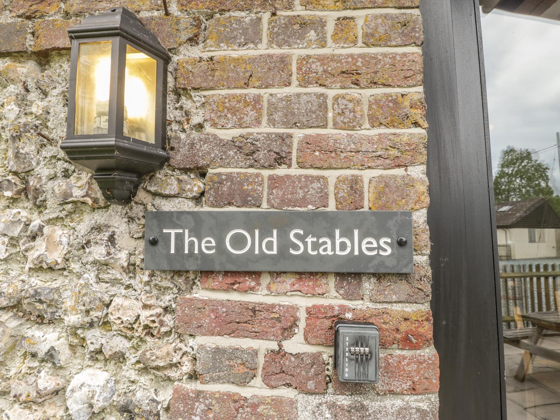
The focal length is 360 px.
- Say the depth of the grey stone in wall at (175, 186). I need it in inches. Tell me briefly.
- In this image, the depth of the grey stone in wall at (175, 186) is roughly 27.0in.
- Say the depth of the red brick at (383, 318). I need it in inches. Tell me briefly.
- In this image, the depth of the red brick at (383, 318) is roughly 25.0in.
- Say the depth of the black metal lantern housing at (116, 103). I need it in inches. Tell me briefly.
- In this image, the depth of the black metal lantern housing at (116, 103) is roughly 22.8in.
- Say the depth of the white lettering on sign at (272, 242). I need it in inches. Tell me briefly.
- In this image, the depth of the white lettering on sign at (272, 242) is roughly 25.4in.
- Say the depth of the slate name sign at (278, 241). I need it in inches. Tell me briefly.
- In this image, the depth of the slate name sign at (278, 241) is roughly 25.3in.
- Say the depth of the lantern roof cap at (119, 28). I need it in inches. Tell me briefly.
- In this image, the depth of the lantern roof cap at (119, 28) is roughly 22.8in.
